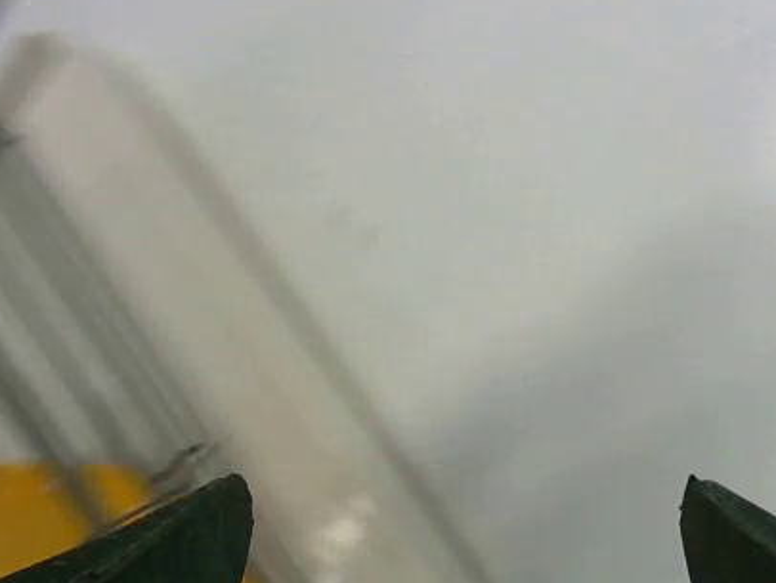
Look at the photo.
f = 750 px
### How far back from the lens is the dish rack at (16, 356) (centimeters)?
40.4 cm.

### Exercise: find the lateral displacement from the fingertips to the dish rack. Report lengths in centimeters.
Left by 25.3 cm.

